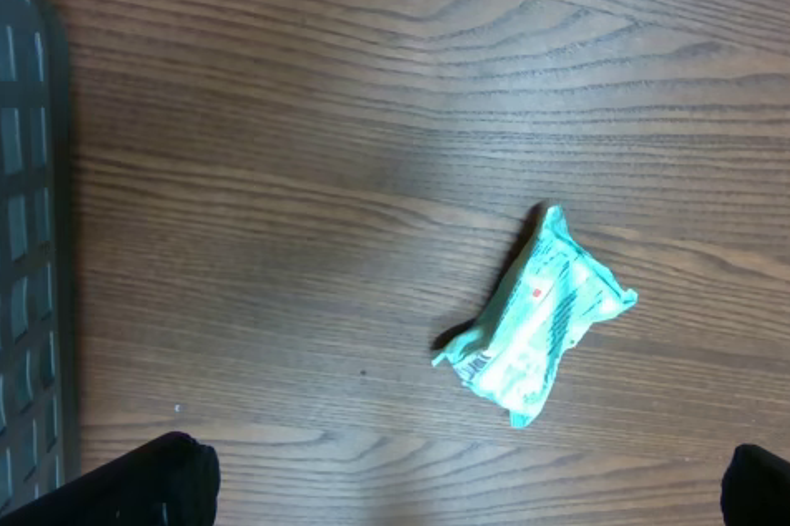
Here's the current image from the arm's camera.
The dark grid basket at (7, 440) lies ahead of the gripper tips, along the gripper axis, by 11cm.
To grasp the teal packet, the jaws have to slide right.
The along-axis distance from the fingertips to the teal packet works out to 21cm.
Measured against the claw, the dark grid basket lies left.
